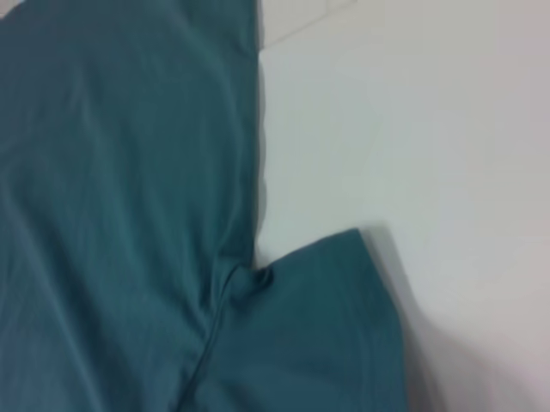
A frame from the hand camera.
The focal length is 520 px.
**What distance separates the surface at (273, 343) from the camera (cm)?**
26.0 cm, roughly.

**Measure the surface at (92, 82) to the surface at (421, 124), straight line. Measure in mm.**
Best guess: 320 mm.

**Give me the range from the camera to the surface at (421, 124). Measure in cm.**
26.9 cm from the camera.

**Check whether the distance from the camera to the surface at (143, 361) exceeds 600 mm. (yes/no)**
no

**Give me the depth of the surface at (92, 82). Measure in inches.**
Somewhere near 18.5 in.

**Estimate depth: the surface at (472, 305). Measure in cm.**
22.0 cm, roughly.

